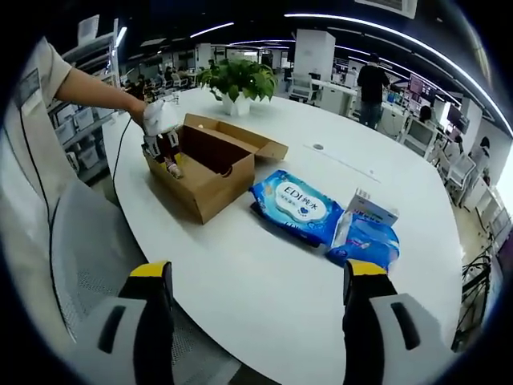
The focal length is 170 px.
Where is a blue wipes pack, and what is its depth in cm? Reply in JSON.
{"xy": [287, 202], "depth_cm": 31.6}
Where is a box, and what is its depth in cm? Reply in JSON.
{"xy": [377, 212], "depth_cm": 28.5}
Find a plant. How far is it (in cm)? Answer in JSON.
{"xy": [250, 78], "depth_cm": 63.2}
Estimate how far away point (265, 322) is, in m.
0.19
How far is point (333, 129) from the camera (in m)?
0.72
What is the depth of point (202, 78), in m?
0.63
